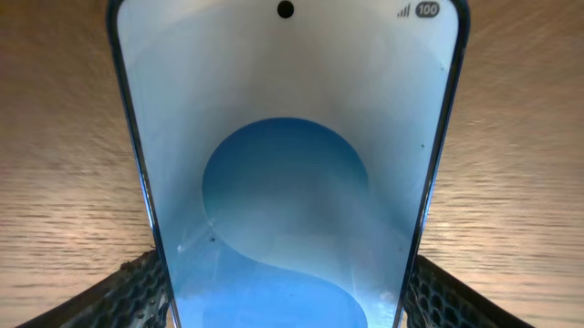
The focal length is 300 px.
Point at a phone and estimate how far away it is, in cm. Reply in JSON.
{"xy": [288, 92], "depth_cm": 6.7}
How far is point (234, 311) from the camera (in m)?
0.093
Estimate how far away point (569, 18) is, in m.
0.082
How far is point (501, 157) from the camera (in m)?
0.099
